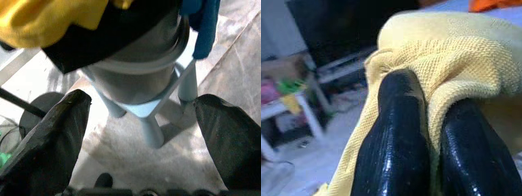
[request] If I'm looking through this camera, how far away is the surface at 424,126?
[reply] 0.064 metres
[request] If I'm looking through this camera, how far away is the surface at 447,161?
[reply] 0.062 metres
[request] If I'm looking through this camera, how far away is the yellow shirt at 478,64?
[reply] 0.077 metres
[request] If I'm looking through this camera, how far away is the surface at 480,20?
[reply] 0.098 metres
